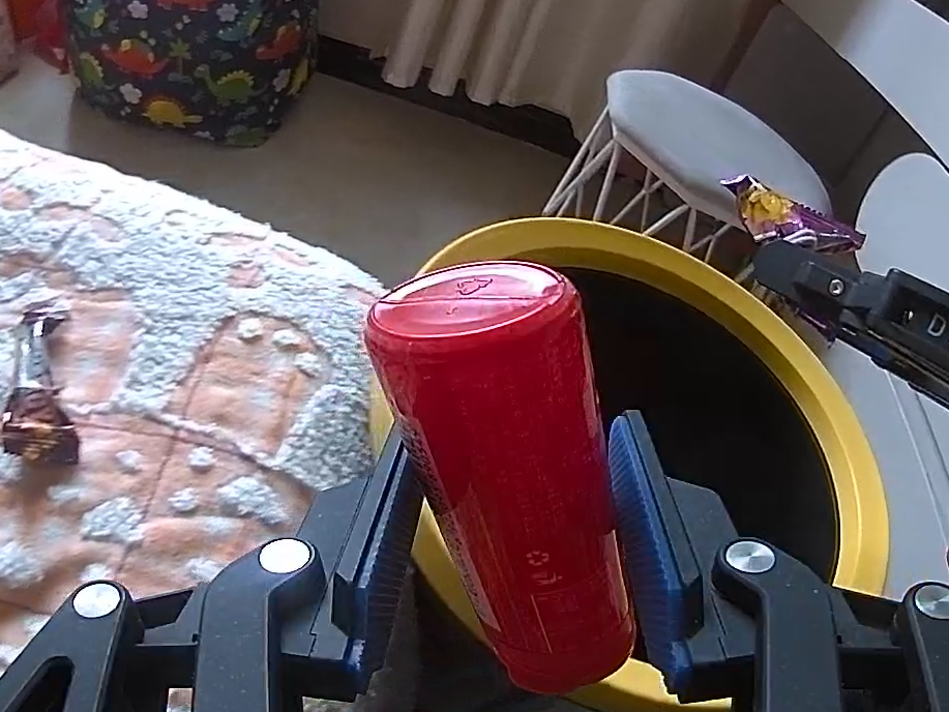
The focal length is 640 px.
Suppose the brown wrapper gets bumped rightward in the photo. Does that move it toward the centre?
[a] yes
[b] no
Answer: [a] yes
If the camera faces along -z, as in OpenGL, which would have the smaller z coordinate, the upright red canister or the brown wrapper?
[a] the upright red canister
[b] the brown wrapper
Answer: [b] the brown wrapper
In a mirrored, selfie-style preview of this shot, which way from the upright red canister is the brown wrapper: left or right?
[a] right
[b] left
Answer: [a] right
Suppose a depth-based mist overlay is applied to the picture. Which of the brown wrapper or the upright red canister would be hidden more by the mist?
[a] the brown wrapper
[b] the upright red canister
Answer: [a] the brown wrapper
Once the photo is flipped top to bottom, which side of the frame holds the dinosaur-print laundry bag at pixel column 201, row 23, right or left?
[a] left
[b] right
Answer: [a] left
